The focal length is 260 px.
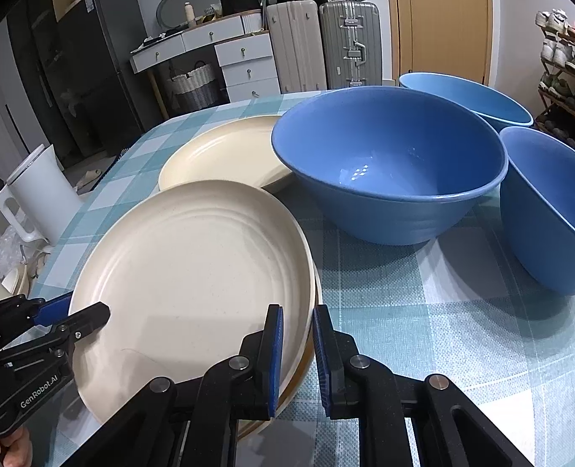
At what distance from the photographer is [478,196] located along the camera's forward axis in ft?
0.327

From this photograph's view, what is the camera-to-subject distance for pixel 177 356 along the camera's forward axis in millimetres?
142

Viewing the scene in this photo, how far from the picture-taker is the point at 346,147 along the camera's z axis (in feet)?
0.738

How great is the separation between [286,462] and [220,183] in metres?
0.204

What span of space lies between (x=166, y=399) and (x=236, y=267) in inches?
4.86

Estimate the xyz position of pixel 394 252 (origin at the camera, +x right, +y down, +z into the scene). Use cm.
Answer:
(8.2, 1.4, 18.7)

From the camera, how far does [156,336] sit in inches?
6.02

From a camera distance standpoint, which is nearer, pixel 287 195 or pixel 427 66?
pixel 287 195

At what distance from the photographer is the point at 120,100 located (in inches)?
57.72

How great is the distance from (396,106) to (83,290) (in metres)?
0.324

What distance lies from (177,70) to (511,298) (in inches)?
84.09

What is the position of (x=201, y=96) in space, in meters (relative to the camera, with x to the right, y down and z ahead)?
(-0.599, -0.961, 1.555)

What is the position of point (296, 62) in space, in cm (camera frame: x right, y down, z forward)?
(4.9, -105.5, 133.8)

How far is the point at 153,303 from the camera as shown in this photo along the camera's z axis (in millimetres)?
169

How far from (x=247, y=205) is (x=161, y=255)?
8.2cm

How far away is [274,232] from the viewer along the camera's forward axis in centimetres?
17.8

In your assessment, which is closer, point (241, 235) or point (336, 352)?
point (336, 352)

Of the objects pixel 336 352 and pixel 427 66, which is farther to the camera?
pixel 427 66

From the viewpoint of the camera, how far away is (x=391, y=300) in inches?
6.42

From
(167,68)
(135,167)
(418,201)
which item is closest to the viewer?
(418,201)

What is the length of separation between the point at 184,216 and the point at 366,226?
0.492 ft

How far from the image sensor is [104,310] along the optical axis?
0.159m

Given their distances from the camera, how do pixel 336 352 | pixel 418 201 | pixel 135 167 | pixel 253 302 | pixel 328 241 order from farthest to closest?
pixel 135 167 > pixel 328 241 > pixel 253 302 > pixel 418 201 > pixel 336 352
